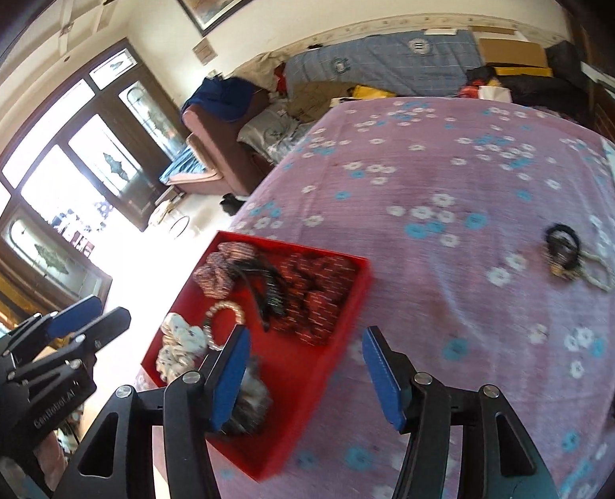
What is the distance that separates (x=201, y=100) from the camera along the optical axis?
1.306m

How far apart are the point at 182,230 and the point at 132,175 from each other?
57.16 inches

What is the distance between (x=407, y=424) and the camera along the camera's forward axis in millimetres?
57

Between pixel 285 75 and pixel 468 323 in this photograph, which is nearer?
pixel 468 323

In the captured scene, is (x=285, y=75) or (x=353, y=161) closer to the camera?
(x=353, y=161)

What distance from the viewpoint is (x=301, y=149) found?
1.612ft

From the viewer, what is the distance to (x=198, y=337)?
0.874 ft

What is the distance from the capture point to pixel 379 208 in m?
0.311

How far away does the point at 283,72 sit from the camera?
159.7cm

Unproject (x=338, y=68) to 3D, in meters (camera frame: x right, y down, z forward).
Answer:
(0.208, -1.245, 1.324)

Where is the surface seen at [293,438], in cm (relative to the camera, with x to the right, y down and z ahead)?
(-1.2, 16.5, 16.7)

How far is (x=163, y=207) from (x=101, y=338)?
244.9cm

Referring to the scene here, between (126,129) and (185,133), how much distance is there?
0.955 meters

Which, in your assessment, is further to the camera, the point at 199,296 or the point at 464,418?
the point at 199,296

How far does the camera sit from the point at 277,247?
296mm

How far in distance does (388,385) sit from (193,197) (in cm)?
299.7

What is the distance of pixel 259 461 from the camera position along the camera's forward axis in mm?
166

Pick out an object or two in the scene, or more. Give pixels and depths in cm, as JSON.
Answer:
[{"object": "bedspread", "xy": [449, 171], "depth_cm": 30.3}, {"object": "red tray", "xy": [352, 306], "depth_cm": 21.3}]
